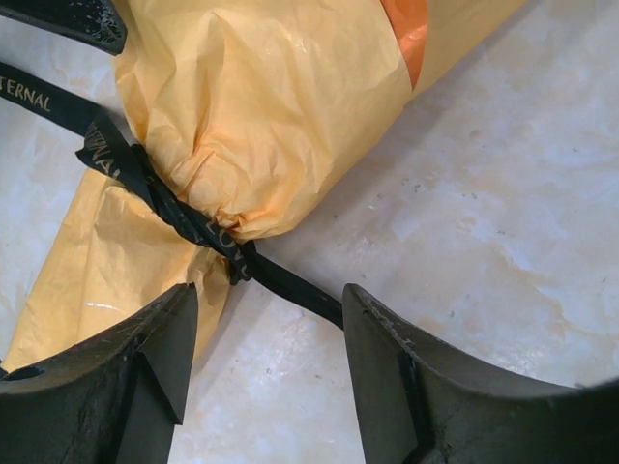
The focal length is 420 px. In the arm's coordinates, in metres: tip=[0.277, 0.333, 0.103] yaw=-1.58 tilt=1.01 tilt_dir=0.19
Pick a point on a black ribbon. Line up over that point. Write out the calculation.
Black ribbon: at (116, 159)
Going straight down, the gripper lands at: (313, 288)
Error right in the image ≈ -0.082 m
Error up in the image ≈ 0.060 m
Image right, in the arm's axes = (cos(yaw), sin(yaw)) = (cos(-1.58), sin(-1.58)) = (-0.009, -1.000)
Image up, in the arm's axes = (-sin(yaw), cos(yaw)) = (1.000, -0.009)
Move = error right × image right + error up × image up = -0.082 × (-0.009, -1.000) + 0.060 × (1.000, -0.009) = (0.061, 0.081) m
Goal = tip + move = (0.277, 0.333) + (0.061, 0.081) = (0.338, 0.414) m
Distance to move = √(0.061² + 0.081²) = 0.101 m
Already lined up (within 0.02 m)? 0.101 ≥ 0.02, so no
